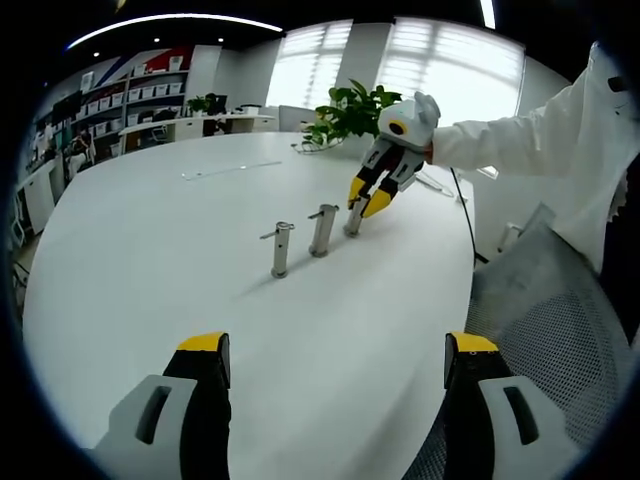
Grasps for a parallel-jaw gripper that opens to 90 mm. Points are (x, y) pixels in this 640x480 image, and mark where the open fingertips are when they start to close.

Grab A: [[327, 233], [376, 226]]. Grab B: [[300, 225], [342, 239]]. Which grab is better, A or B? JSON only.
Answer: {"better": "B", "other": "finger_hits_object"}

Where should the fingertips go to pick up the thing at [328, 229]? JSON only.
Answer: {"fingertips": [[287, 235], [346, 225]]}

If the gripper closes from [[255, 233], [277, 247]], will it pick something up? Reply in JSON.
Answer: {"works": false, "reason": "finger_hits_object"}

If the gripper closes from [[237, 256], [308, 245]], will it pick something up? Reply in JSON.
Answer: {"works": true}

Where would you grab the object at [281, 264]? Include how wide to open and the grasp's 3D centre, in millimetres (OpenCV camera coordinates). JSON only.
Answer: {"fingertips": [[254, 244], [304, 254]], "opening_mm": 53, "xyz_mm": [-56, 5, 213]}

